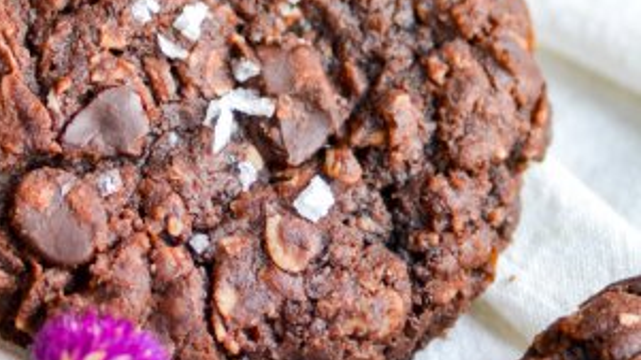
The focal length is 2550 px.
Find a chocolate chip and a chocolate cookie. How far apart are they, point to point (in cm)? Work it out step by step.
Chocolate chip: pixel (301, 99), depth ≈ 30.4 cm
Chocolate cookie: pixel (222, 96), depth ≈ 30.3 cm
Gap across the image ≈ 0.9 cm
Depth gap = 30.4 - 30.3 = 0.1 cm
Straight-line distance = √(gap across the image² + depth gap²) = √(0.9² + 0.1²) = 0.9 cm
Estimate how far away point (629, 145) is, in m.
0.345
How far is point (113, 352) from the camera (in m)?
0.282
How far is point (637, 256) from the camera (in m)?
0.319
